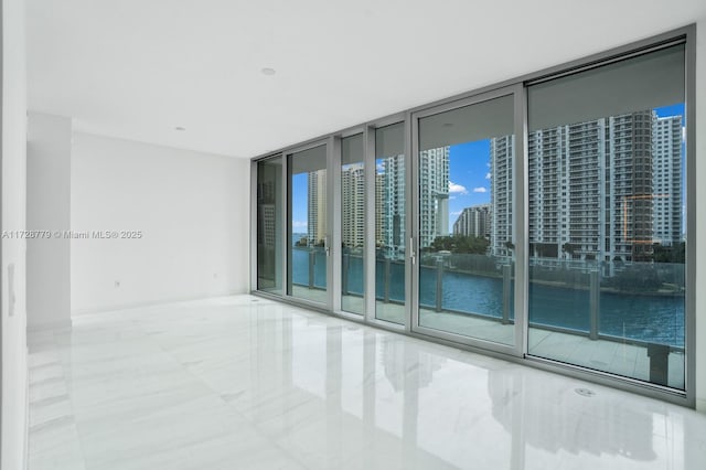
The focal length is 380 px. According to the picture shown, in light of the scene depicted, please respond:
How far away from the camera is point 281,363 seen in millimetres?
3721

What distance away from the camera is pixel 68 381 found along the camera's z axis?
3.26 meters

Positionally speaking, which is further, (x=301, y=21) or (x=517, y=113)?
(x=517, y=113)

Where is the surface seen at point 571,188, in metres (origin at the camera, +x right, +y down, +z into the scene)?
(2.03, -0.43, 3.56)

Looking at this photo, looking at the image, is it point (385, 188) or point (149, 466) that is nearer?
point (149, 466)

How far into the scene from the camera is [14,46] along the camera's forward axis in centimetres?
109

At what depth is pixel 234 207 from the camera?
299 inches

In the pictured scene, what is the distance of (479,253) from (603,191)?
1.30 metres

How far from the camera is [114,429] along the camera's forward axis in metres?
2.50

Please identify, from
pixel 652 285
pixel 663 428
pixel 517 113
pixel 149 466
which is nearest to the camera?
pixel 149 466

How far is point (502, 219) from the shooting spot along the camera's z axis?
398cm

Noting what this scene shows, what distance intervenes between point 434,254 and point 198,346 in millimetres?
2887

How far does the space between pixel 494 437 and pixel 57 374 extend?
3.63 metres

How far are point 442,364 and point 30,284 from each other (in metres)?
5.03

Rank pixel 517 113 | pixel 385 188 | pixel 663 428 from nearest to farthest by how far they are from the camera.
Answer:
pixel 663 428 → pixel 517 113 → pixel 385 188

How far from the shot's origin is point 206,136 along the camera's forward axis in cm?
600

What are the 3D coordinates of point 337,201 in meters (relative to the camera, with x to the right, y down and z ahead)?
(-0.24, -0.51, 5.82)

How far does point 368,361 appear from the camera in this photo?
379 centimetres

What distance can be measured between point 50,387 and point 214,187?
4.71 m

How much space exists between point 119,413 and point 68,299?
3.08 metres

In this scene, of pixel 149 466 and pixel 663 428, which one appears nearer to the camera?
pixel 149 466

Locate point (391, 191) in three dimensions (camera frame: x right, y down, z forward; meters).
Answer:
(0.50, -0.58, 5.09)

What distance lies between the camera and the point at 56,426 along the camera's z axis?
253cm
